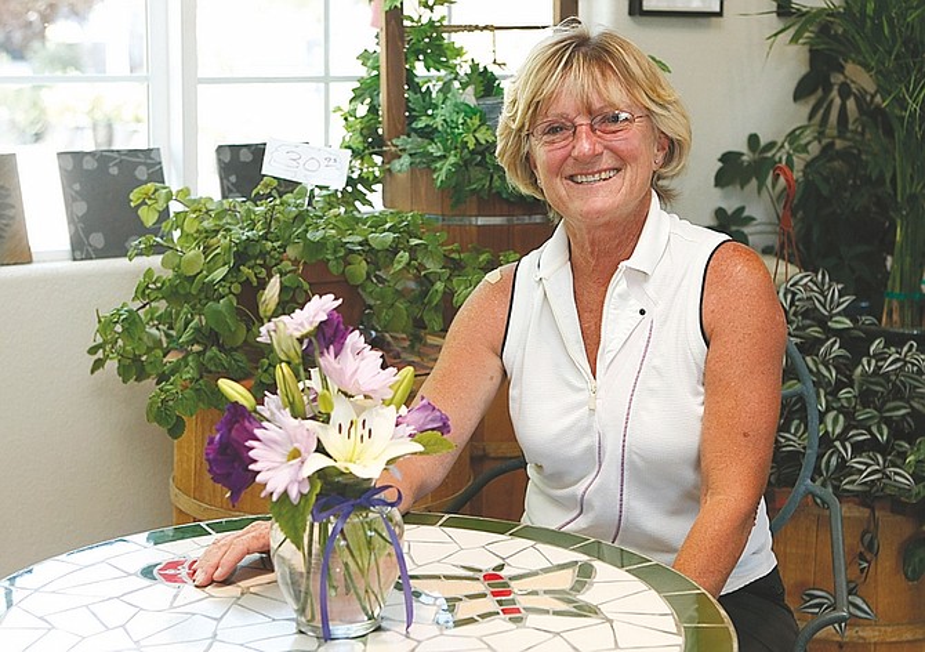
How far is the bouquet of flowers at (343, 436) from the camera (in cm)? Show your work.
Endpoints: (328, 295), (328, 639)
Actual span ~ 36.3 cm
Span in pixels = 639 - 295 = 344 px
Focal length ~ 1460 px
Distance = focal length * actual span / span in pixels = 1460 * 36.3 / 344 = 154.1 cm
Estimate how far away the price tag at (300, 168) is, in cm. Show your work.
Endpoints: (263, 158), (348, 171)
Actual span ~ 19.4 cm
Span in pixels = sqrt((348 - 263)**2 + (171 - 158)**2) = 86 px
Distance = focal length * actual span / span in pixels = 1460 * 19.4 / 86 = 329.3 cm
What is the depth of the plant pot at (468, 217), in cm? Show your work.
Endpoints: (382, 184), (549, 237)
Actual span ~ 39.4 cm
Span in pixels = sqrt((549 - 382)**2 + (237 - 184)**2) = 175 px
Distance = focal length * actual span / span in pixels = 1460 * 39.4 / 175 = 328.7 cm
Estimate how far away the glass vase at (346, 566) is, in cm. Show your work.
Endpoints: (278, 584), (406, 563)
Actual span ~ 14.1 cm
Span in pixels = sqrt((406 - 278)**2 + (584 - 563)**2) = 130 px
Distance = focal length * actual span / span in pixels = 1460 * 14.1 / 130 = 158.4 cm
